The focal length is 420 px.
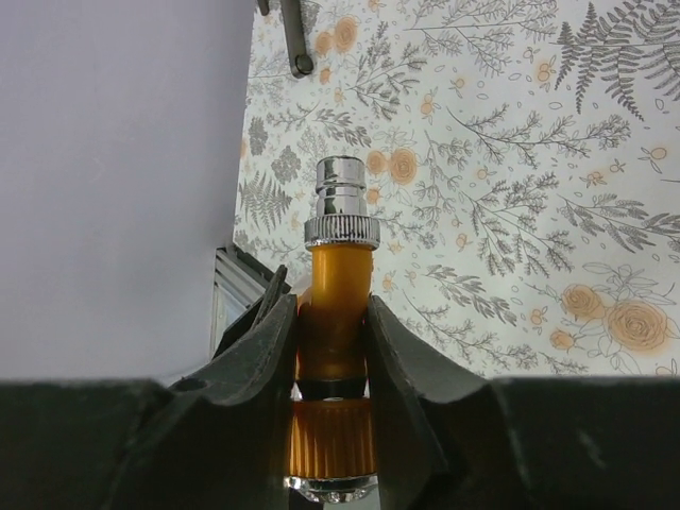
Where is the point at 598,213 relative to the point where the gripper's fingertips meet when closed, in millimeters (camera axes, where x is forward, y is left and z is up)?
(171, -205, 51)

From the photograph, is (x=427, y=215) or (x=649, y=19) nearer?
(x=649, y=19)

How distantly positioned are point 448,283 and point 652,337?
0.581ft

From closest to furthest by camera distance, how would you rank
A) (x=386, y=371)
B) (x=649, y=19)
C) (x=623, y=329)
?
1. (x=386, y=371)
2. (x=649, y=19)
3. (x=623, y=329)

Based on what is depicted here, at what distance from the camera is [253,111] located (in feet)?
2.178

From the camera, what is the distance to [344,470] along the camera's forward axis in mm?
115

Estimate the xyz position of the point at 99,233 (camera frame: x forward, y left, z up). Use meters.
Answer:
(0.668, 0.386, 0.038)

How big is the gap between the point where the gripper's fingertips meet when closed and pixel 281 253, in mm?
518

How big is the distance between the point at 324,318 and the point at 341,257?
0.020 m

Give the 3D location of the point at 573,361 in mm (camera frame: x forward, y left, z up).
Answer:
(350, -199, -89)

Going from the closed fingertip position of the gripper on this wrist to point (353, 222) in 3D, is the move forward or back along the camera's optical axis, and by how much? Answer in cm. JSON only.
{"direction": "back", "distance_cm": 2.1}

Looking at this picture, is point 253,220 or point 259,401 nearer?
point 259,401

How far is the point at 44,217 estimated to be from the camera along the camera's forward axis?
0.608m

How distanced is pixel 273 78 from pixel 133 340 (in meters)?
0.541

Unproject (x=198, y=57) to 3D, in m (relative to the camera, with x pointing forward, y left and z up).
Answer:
(0.662, 0.224, 0.318)

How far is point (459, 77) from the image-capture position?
0.392m

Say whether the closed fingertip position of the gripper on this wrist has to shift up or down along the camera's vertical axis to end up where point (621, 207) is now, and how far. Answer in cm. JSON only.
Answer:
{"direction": "up", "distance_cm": 5.4}

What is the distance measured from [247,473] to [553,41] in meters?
0.382

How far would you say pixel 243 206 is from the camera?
0.725m

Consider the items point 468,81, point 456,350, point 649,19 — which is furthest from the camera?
point 456,350

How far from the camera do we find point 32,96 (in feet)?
1.792

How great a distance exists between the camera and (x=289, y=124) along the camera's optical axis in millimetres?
597

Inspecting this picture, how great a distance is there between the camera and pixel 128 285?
0.734m

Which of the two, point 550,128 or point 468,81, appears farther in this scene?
point 468,81

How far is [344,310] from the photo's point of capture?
130 millimetres

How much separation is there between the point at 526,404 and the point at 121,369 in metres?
0.892

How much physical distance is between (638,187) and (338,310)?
285 millimetres
